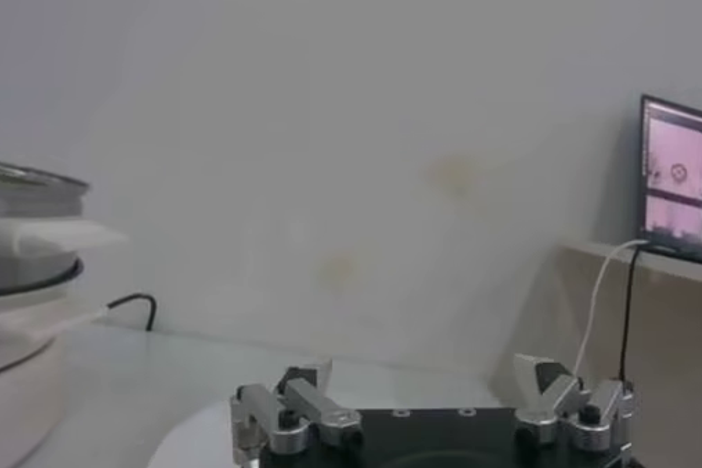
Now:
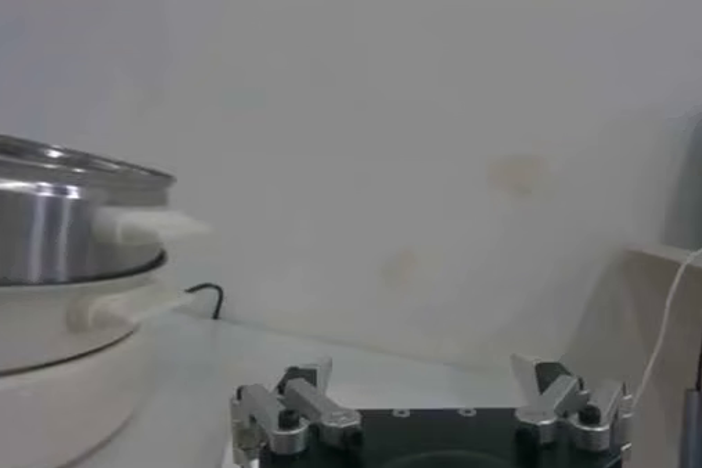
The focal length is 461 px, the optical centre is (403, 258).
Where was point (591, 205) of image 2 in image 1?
[525, 204]
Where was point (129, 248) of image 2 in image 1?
[32, 261]
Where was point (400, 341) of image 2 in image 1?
[343, 343]
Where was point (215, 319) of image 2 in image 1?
[148, 330]
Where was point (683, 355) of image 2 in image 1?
[612, 345]
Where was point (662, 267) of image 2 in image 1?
[592, 262]
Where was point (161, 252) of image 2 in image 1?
[75, 263]
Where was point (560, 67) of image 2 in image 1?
[490, 71]
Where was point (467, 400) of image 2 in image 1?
[408, 399]
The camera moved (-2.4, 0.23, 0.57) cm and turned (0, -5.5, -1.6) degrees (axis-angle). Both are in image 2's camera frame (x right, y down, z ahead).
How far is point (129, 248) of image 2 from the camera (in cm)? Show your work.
In image 1: (32, 261)
Lens distortion: small
Corrected for the turn = (32, 261) rotated by (0, 5.5, 1.6) degrees = (100, 252)
Shift in x = 100 - 129 = -29 px
Pixels from centre = 100 - 403 = -303 px
Depth = (focal length * move right - pixels from centre * move ahead) / shift = (461 * (-2.4) - (-303) * 0.57) / (-29) = (-1106.4 - (-172.71)) / (-29) = -933.69 / (-29) = 32.2 cm
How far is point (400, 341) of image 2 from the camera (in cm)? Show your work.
In image 1: (343, 343)
Lens distortion: small
Corrected for the turn = (343, 343) rotated by (0, 5.5, 1.6) degrees = (385, 341)
Shift in x = 385 - 400 = -15 px
Pixels from centre = 385 - 403 = -18 px
Depth = (focal length * move right - pixels from centre * move ahead) / shift = (461 * (-2.4) - (-18) * 0.57) / (-15) = (-1106.4 - (-10.26)) / (-15) = -1096.14 / (-15) = 73.1 cm
